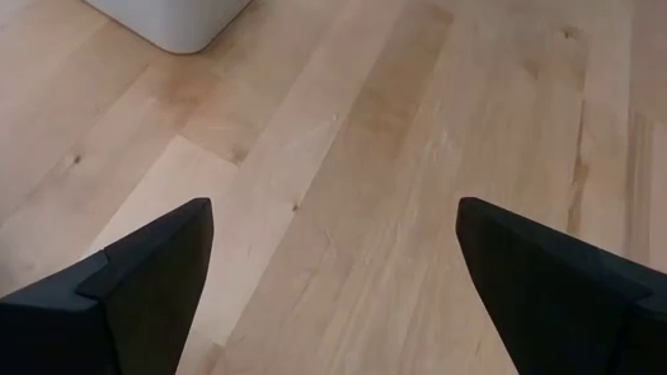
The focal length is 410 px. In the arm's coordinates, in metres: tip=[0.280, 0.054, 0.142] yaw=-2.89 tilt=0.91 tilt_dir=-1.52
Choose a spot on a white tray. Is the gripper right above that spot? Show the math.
White tray: pixel (177, 6)
Spot straight below the gripper: (248, 314)
Offset right in the picture: about -0.064 m
Offset up in the picture: about 0.168 m
Picture right, in the arm's axes = (cos(yaw), sin(yaw)) = (cos(-2.89), sin(-2.89)) = (-0.969, -0.249)
Picture up, in the arm's axes = (-sin(yaw), cos(yaw)) = (0.249, -0.969)
Move = offset right * picture right + offset up * picture up = -0.064 * (-0.969, -0.249) + 0.168 * (0.249, -0.969) = (0.104, -0.147) m
New position = tip + move = (0.280, 0.054) + (0.104, -0.147) = (0.384, -0.093) m
Distance to move = sqrt(0.104^2 + (-0.147)^2) = 0.180 m
Lined up (within 0.02 m)? 0.180 >= 0.02, so no
